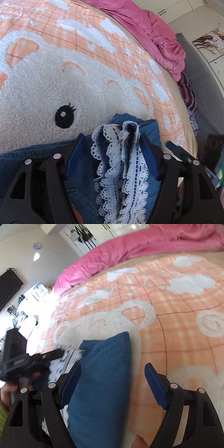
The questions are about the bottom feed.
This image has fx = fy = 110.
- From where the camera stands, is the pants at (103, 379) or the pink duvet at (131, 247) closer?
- The pants
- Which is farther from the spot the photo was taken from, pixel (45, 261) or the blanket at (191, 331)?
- Pixel (45, 261)
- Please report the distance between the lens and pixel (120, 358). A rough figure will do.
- Approximately 15 cm
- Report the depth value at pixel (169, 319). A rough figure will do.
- Approximately 17 cm
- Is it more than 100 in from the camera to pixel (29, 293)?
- No
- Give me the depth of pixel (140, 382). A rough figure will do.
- Approximately 13 cm
